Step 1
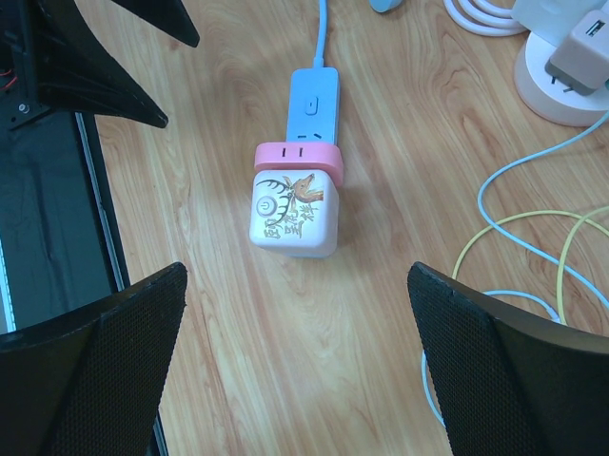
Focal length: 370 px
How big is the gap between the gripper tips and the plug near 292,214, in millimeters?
111mm.
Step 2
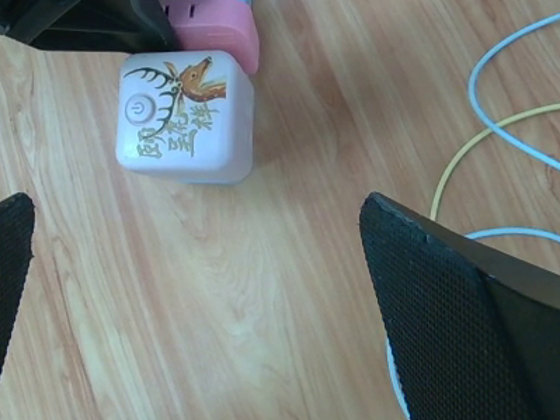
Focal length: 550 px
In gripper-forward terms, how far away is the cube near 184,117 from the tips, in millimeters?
86mm.
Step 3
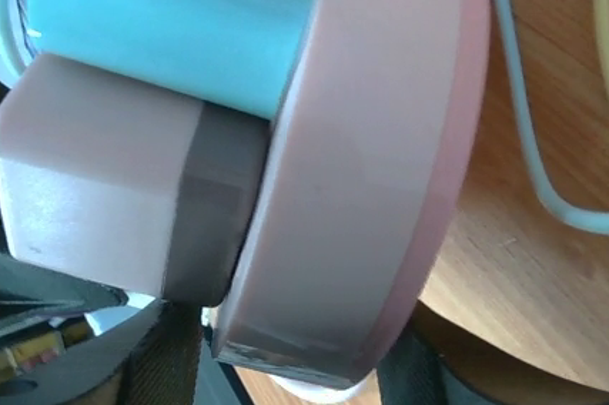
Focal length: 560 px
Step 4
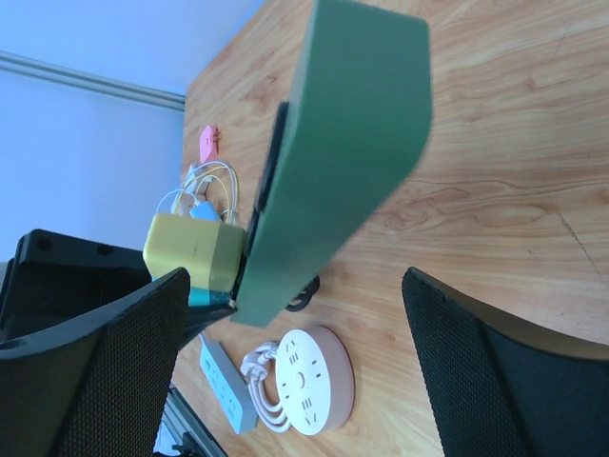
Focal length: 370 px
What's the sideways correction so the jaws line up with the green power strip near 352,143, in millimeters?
11mm to the right.
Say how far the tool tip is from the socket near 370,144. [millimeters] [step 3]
78mm.
